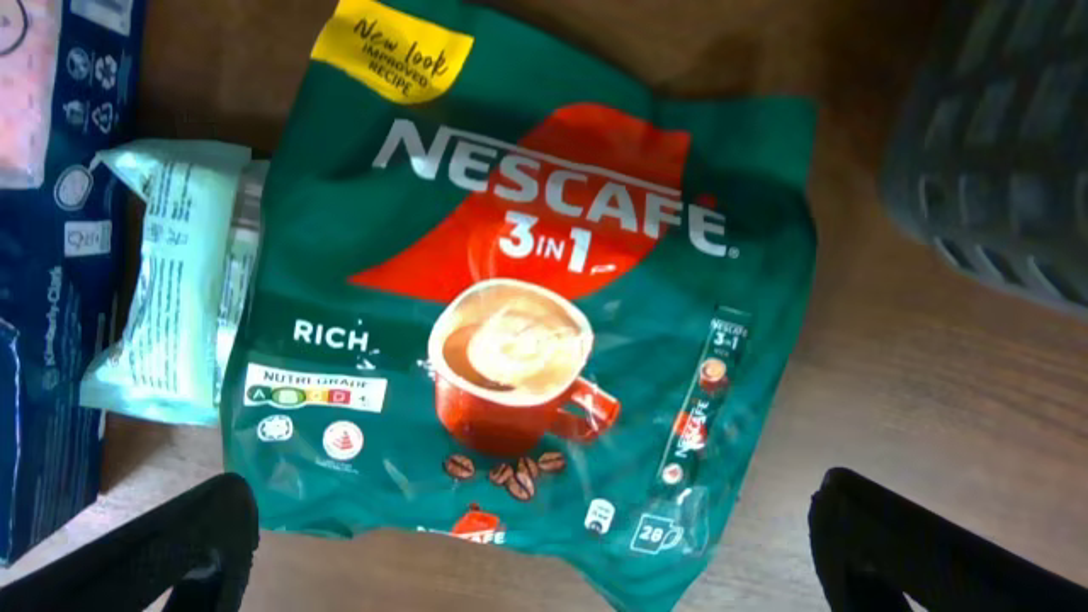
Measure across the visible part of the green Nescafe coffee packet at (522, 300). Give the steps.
True size ≈ 18.9 cm
Edges: (262, 241), (786, 361)
Size in the image = √((786 − 262)² + (361 − 241)²) = 538 px
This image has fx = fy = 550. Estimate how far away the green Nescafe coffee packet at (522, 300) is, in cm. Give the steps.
Depth = focal length × true size ÷ size in the image = 550 × 18.9 ÷ 538 = 19.3 cm
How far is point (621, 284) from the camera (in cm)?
19.3
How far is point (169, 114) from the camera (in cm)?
23.5
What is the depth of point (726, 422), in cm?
20.5
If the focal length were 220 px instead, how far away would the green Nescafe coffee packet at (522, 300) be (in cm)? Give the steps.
Depth = focal length × true size ÷ size in the image = 220 × 18.9 ÷ 538 = 7.7 cm
